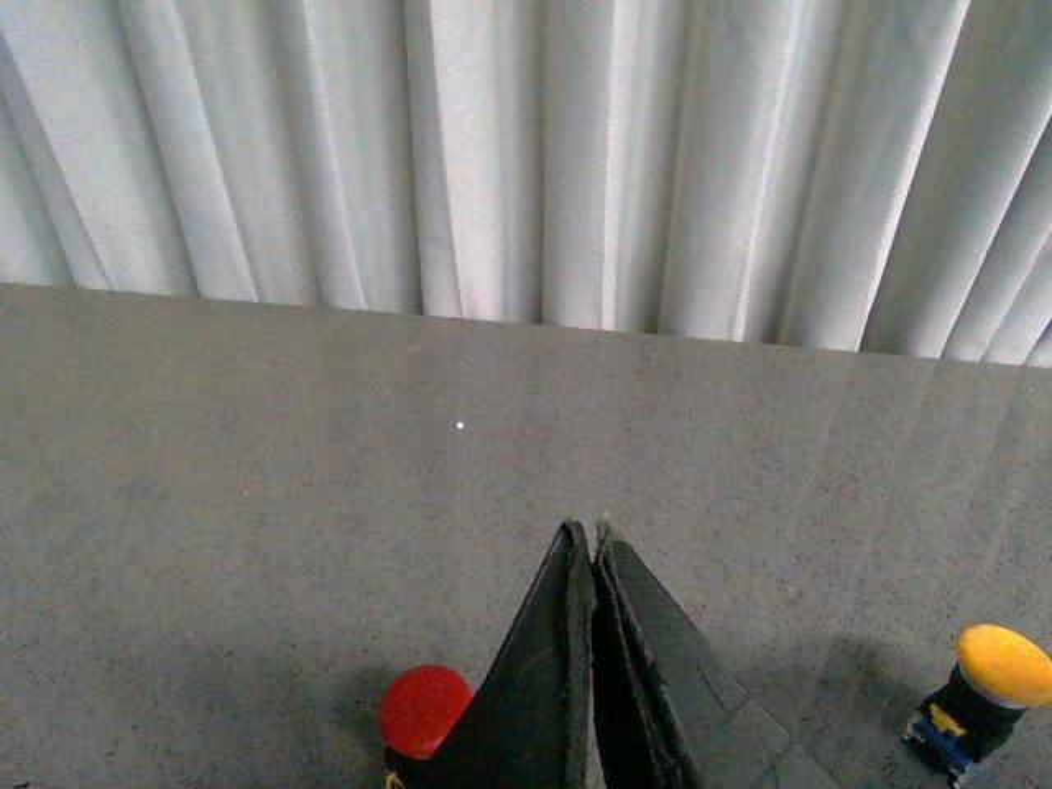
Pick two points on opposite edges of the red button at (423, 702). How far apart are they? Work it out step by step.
True span ≈ 3.4 cm
Edges: (391, 750), (447, 667)
Apparent span = √((447 − 391)² + (750 − 667)²) = 100 px
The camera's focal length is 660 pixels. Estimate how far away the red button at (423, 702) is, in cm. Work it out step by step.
Distance = focal length × true span ÷ apparent span = 660 × 3.4 ÷ 100 = 22.4 cm
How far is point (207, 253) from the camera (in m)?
0.692
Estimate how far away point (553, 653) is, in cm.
7.1
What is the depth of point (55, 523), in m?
0.442
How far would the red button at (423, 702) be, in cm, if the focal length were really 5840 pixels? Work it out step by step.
Distance = focal length × true span ÷ apparent span = 5840 × 3.4 ÷ 100 = 198.6 cm
